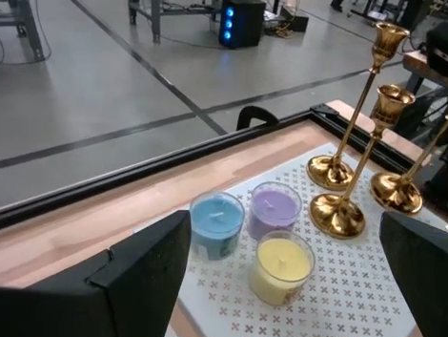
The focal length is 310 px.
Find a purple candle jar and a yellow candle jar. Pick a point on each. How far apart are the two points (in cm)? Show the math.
Purple candle jar: pixel (276, 200), depth ≈ 31.4 cm
Yellow candle jar: pixel (283, 266), depth ≈ 25.3 cm
Offset in the image plane ≈ 5.0 cm
Depth offset = 31.4 − 25.3 = 6.1 cm
Total distance = √(offset in the image plane² + depth offset²) = √(5.0² + 6.1²) = 7.9 cm
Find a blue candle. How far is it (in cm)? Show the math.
Position in the image: (217, 210)
Edge pixels: (216, 192), (219, 259)
Span in the image = √((219 − 216)² + (259 − 192)²) = 67 px
Actual span ≈ 6.3 cm
Distance = focal length × actual span ÷ span in the image = 310 × 6.3 ÷ 67 = 29.1 cm
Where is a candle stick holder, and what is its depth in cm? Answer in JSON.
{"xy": [329, 172], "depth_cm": 41.1}
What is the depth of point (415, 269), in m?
0.086
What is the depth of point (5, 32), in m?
2.828
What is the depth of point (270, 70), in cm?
334.5
